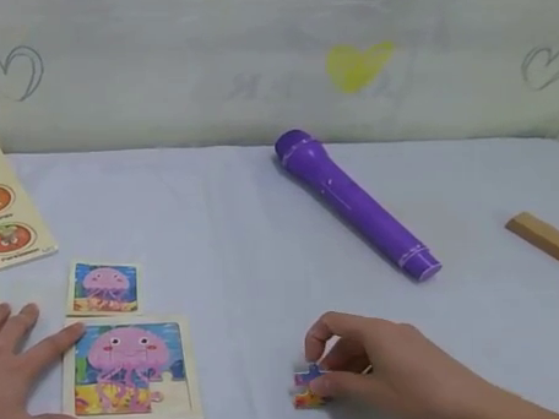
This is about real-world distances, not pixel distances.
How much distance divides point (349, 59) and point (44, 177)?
1.217ft

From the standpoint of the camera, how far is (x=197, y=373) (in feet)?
1.51

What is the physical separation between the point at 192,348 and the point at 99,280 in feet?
0.38

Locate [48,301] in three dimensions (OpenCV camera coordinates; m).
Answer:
(-0.204, 0.091, 0.486)

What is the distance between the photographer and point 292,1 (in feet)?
2.07

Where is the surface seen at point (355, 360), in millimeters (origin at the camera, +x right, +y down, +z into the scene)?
(57, 129, 462)

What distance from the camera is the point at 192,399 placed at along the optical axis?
1.449 feet

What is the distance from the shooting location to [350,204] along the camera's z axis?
0.64 m

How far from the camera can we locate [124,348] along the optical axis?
463 mm

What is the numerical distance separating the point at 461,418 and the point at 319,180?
332mm

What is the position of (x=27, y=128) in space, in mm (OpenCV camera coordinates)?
(-291, -109, 642)

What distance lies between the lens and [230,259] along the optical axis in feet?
1.88

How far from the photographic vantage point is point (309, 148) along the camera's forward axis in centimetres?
67.1

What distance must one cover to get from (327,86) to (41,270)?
1.334 feet

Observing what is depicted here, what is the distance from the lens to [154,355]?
46.5 cm

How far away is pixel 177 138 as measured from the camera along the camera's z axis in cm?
70.4
